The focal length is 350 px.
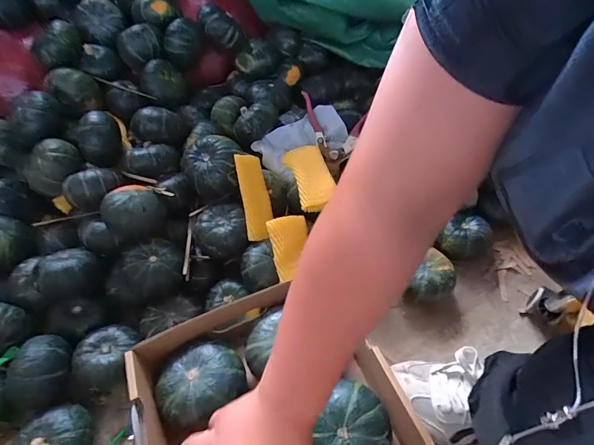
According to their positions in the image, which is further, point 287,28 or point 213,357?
point 287,28

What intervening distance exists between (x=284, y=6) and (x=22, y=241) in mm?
666

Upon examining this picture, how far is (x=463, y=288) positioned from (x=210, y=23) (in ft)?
2.393

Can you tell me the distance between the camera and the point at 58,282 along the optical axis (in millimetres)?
524

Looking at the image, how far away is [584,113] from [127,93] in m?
0.753

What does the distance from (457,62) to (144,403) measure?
40.7cm

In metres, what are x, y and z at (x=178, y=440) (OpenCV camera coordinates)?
(-0.125, 0.229, 0.372)

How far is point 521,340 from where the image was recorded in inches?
22.20

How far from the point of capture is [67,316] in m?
0.549

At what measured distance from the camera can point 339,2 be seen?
78.5cm

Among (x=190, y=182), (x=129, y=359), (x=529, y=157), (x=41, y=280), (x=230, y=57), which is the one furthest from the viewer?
(x=230, y=57)

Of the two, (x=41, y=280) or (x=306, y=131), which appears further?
(x=306, y=131)

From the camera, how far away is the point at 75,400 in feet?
1.671

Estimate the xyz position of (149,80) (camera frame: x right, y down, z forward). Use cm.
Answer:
(-29.5, -28.5, 70.8)

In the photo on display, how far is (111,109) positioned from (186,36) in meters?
0.210

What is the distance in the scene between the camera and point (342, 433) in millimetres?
353

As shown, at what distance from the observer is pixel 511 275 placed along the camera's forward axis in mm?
632

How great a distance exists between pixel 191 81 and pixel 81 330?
1.829ft

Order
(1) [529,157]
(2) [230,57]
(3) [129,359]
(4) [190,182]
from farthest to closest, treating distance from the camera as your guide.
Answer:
(2) [230,57]
(4) [190,182]
(3) [129,359]
(1) [529,157]

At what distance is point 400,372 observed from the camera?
500 mm

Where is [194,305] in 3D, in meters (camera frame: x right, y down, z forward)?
(-0.166, 0.134, 0.572)

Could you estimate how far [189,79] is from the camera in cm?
79.6

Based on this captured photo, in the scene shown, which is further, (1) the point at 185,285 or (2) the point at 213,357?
(1) the point at 185,285
